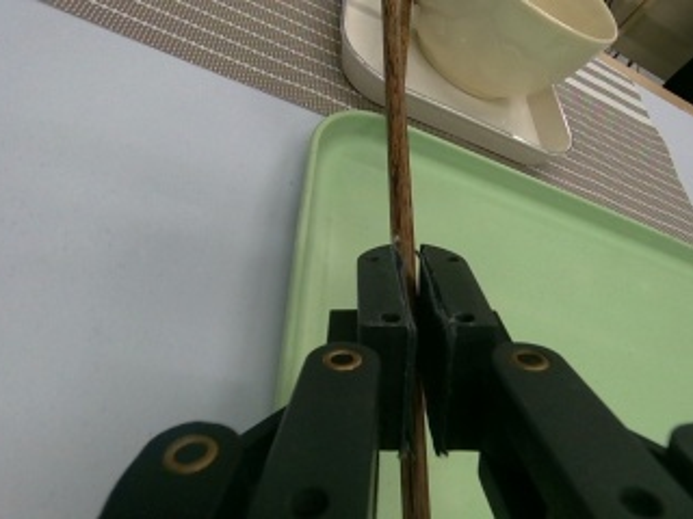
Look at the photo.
distance from camera to pixel column 540, row 132 - 11.4 inches.
spatial distance pixel column 265, row 91 to pixel column 37, row 336 - 5.3 inches.
pixel column 37, row 336 depth (from camera) - 4.8 inches.
pixel column 81, row 466 depth estimate - 4.4 inches.
nearest pick (pixel column 265, row 91, pixel column 642, row 290) - Pixel column 265, row 91.
d(pixel column 341, row 187, pixel column 540, row 132) - 6.4 inches.
